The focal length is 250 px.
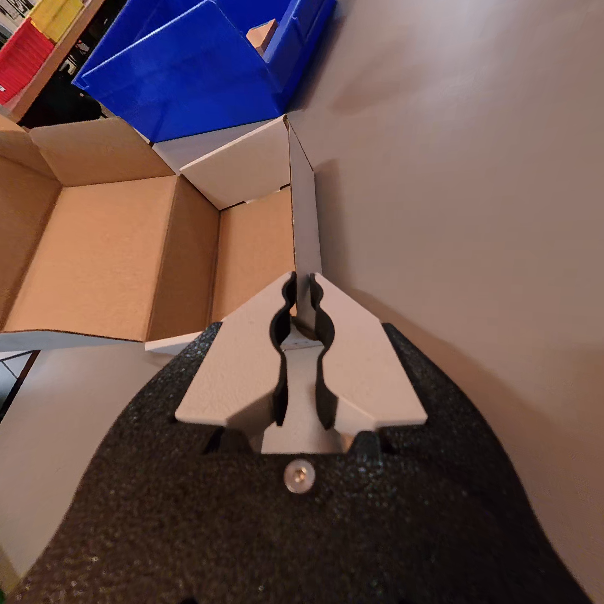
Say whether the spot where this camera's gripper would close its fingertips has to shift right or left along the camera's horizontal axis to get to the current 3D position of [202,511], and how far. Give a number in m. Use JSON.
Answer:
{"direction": "left", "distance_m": 0.018}

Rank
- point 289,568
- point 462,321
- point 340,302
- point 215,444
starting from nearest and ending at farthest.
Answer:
1. point 289,568
2. point 215,444
3. point 340,302
4. point 462,321

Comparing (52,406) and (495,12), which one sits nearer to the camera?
(495,12)

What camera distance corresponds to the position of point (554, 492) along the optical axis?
0.334ft

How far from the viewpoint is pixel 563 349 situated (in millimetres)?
115

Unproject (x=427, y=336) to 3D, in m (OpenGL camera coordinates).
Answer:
(0.070, -0.019, -0.141)

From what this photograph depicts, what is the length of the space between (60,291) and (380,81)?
31.2 cm

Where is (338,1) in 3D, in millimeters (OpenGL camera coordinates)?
(44, 368, -310)

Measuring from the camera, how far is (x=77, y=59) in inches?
50.66

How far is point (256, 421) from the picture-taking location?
0.07m

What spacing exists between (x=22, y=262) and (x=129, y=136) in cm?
12.3

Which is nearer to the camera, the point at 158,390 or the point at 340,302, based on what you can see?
the point at 158,390

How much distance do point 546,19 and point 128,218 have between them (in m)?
0.34

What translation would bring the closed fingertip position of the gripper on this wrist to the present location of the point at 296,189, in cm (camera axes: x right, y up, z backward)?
(-0.4, 5.9, -1.3)

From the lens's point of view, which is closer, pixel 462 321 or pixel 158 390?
pixel 158 390

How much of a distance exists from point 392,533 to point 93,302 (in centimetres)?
21.0

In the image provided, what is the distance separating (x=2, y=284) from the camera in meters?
0.18

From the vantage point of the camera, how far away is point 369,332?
0.09 metres

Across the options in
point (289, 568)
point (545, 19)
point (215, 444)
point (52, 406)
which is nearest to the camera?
point (289, 568)

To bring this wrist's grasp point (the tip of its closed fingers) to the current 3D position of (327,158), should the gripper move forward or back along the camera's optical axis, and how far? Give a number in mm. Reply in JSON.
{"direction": "forward", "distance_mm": 72}

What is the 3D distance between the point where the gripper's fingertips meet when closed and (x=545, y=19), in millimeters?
250

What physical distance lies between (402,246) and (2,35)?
12.418 ft

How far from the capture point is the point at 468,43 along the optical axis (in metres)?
0.20

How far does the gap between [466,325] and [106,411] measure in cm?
30.3

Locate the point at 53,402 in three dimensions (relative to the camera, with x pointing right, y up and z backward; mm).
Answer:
(-276, -111, -281)

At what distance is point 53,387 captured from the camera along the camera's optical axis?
291 millimetres

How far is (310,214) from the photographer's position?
182 millimetres
